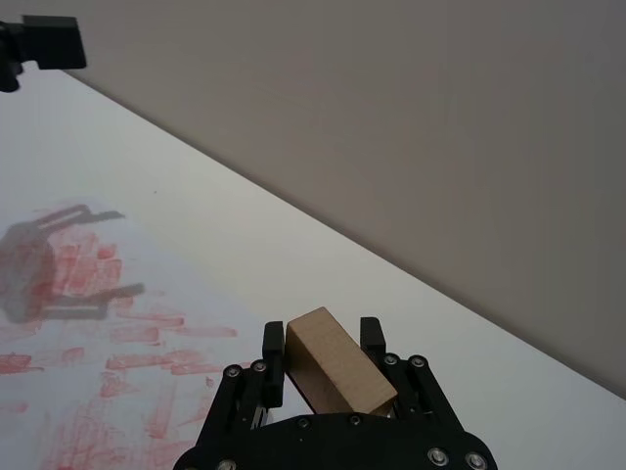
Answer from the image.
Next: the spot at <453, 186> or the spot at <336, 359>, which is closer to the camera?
spot at <336, 359>

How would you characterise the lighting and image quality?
Somewhat dim lighting, with slightly soft detail

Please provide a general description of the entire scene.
A black gripper holds a tan rectangular block above a white surface. Red smears and streaks cover the left side of the surface, where a shadow also falls. A plain grey wall stands behind, and a dark object is partly visible in the upper left corner.

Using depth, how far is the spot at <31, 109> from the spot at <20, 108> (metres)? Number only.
0.01

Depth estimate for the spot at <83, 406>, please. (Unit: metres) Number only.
0.22

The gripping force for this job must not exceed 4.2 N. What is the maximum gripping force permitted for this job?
The maximum permitted gripping force is 4.2 N.

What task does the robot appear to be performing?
Holding a block near a marked surface

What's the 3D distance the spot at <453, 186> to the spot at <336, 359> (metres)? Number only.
0.23

